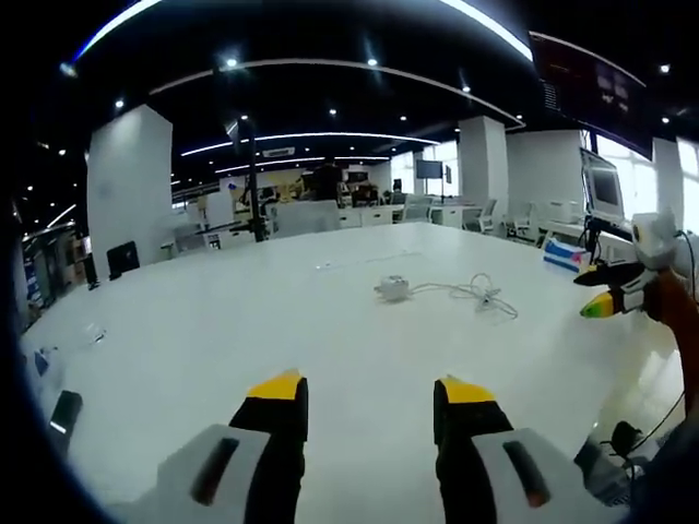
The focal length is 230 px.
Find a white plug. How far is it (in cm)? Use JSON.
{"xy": [394, 288], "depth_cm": 36.4}
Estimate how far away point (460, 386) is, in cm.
9.2
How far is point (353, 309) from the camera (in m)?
0.359
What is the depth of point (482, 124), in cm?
319.9
